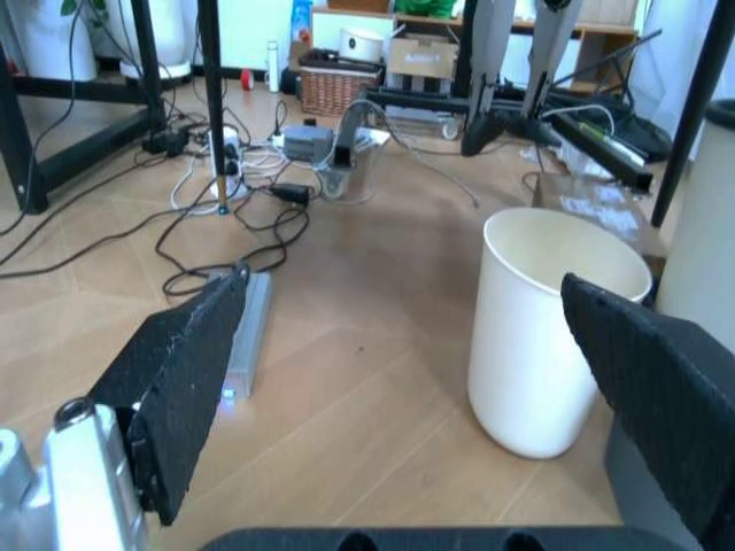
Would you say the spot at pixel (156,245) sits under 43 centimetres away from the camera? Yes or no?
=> no
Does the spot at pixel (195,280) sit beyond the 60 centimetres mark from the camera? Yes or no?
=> yes
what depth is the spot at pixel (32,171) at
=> ~105.2 centimetres
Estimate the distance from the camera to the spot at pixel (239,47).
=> ~255.0 centimetres
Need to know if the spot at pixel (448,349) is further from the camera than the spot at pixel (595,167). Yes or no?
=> no
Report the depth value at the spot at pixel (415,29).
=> ~213.9 centimetres
